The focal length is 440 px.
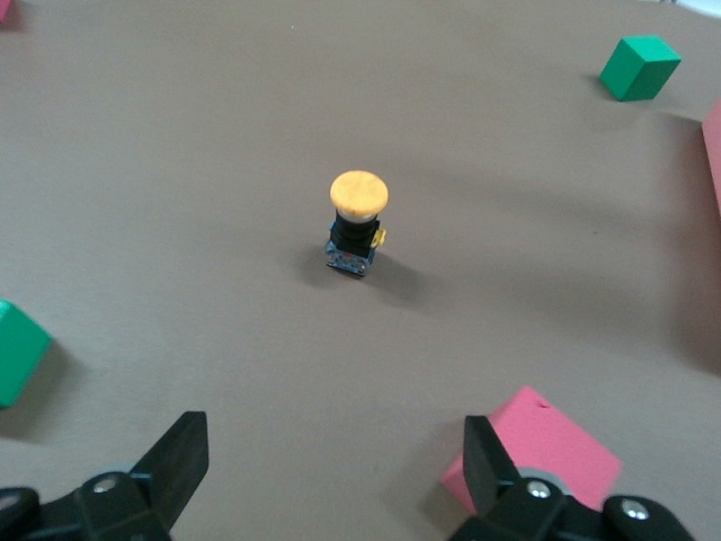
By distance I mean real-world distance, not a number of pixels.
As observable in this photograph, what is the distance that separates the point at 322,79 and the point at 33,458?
414 millimetres

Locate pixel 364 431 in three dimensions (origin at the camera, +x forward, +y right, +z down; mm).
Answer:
(274, 0, 98)

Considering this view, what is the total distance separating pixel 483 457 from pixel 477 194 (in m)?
0.308

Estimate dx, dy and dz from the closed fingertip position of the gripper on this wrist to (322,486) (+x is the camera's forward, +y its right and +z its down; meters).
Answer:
(0.090, -0.014, 0.061)

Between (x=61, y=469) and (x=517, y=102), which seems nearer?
(x=61, y=469)

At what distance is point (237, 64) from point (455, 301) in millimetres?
352

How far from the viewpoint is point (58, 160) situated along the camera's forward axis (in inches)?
14.62

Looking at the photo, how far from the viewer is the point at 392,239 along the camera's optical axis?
1.182 feet

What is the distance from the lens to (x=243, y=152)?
0.398m

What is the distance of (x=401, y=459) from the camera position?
267 mm

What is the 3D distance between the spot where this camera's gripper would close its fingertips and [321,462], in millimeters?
110

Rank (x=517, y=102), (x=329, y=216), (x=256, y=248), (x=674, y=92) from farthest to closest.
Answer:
(x=674, y=92), (x=517, y=102), (x=329, y=216), (x=256, y=248)

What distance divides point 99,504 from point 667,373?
14.07 inches

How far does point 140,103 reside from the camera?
421 millimetres

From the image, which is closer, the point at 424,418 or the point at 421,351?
the point at 424,418

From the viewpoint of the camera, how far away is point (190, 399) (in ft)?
0.898

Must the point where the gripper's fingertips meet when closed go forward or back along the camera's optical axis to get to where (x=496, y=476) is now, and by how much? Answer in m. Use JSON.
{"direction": "back", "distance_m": 0.049}

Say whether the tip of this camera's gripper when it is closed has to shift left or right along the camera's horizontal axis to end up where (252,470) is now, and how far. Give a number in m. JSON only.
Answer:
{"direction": "left", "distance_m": 0.055}

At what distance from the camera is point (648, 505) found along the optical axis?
9.5 centimetres

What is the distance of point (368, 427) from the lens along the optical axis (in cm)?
27.5

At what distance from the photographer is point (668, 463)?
280 millimetres

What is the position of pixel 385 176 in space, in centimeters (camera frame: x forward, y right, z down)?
(40.0, 2.0, -9.0)

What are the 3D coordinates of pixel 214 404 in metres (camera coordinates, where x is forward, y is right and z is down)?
(0.274, -0.094, 0.081)

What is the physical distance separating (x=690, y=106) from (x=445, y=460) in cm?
52.2

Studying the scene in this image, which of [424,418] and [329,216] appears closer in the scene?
[424,418]

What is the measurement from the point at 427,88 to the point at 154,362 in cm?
38.9

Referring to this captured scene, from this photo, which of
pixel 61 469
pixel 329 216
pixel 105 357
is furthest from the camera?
pixel 329 216
